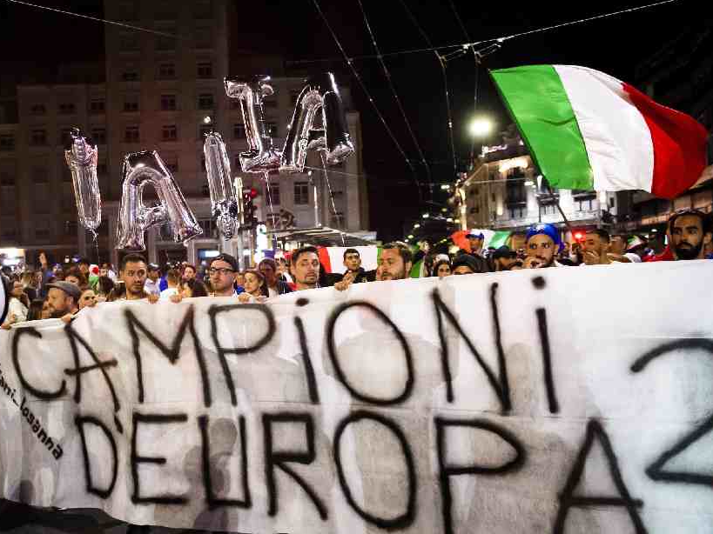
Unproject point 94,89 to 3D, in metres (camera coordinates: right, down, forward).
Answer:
(-21.43, -14.55, 51.16)

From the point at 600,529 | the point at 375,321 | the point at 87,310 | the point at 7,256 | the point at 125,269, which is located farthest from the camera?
the point at 7,256

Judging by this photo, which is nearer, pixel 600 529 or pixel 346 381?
pixel 600 529

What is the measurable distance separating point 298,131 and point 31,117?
5106 centimetres

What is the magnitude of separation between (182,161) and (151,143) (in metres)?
3.18

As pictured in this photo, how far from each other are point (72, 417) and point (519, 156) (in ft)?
217

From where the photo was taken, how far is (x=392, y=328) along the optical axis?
12.1ft

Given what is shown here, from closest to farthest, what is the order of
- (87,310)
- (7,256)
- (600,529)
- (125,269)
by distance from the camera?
1. (600,529)
2. (87,310)
3. (125,269)
4. (7,256)

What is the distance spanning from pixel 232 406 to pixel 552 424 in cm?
192

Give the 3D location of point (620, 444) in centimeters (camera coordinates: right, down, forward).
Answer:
(124, 84, 310)

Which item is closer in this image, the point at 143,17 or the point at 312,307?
the point at 312,307

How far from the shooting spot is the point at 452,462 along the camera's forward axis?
345 cm

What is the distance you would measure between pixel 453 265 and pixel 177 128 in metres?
47.3

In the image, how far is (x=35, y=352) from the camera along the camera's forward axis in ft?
15.0

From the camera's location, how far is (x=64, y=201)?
51.4m

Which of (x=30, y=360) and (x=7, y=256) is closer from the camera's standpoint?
(x=30, y=360)

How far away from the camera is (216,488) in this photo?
3952mm

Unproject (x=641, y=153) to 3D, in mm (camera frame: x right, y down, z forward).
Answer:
(1892, -757, 4418)

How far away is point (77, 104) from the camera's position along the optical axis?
51164 mm

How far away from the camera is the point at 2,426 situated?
185 inches

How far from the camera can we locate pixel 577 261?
1019cm

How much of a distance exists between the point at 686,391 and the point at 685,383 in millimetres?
40

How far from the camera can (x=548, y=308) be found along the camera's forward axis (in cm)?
331
